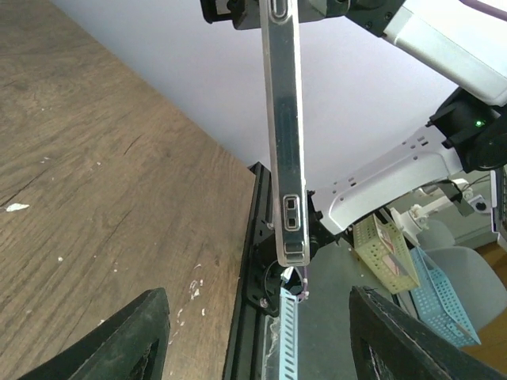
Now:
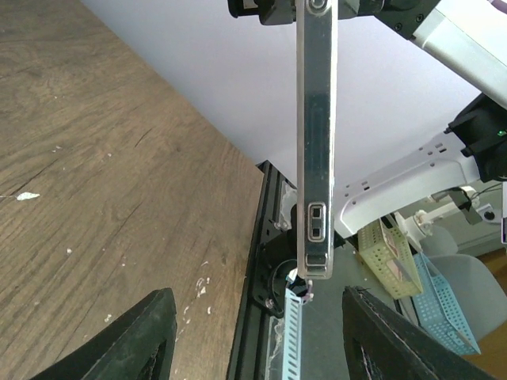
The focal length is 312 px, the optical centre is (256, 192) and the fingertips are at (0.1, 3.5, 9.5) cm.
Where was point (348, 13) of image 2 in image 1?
[316, 16]
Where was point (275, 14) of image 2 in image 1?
[247, 19]
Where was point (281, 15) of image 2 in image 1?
[253, 20]
